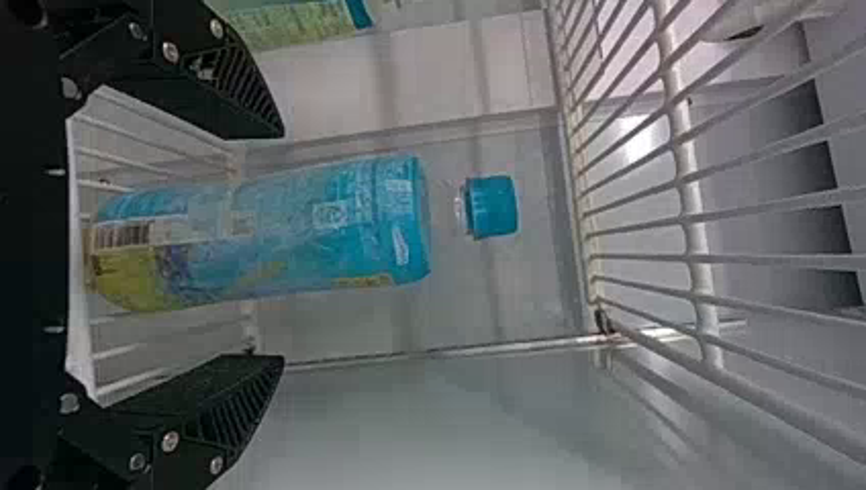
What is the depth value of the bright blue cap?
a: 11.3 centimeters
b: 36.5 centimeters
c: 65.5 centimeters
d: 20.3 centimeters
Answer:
d: 20.3 centimeters
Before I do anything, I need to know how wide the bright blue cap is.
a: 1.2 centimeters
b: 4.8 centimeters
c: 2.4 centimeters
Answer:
c: 2.4 centimeters
